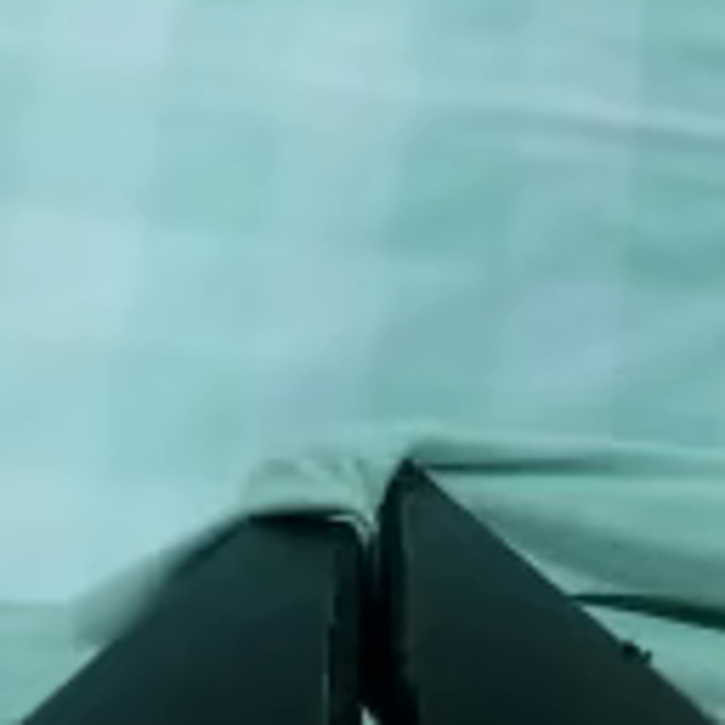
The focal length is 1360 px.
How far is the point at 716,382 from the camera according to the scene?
0.442m

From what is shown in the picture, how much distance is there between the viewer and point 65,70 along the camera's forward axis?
0.431 meters

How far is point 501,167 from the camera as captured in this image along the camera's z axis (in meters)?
0.448

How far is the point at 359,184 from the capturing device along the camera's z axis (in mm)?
438

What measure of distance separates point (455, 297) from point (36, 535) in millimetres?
149

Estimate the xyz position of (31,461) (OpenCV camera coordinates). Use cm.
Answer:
(-10.0, 3.0, 41.7)

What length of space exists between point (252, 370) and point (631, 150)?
0.484ft

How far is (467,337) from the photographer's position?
435 mm

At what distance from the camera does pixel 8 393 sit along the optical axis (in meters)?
0.418

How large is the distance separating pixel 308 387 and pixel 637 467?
0.107 metres

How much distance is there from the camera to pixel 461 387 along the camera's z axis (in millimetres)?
433

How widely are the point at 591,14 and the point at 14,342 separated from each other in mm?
222

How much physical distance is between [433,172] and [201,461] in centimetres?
11.9

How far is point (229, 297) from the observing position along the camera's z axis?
42.9 cm

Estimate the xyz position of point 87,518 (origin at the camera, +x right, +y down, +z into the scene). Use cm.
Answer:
(-8.3, 4.7, 41.7)

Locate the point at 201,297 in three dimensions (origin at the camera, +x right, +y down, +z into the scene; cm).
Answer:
(-5.1, -2.0, 42.8)

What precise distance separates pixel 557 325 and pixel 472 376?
33 mm

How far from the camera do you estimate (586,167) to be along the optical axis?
45.1 cm
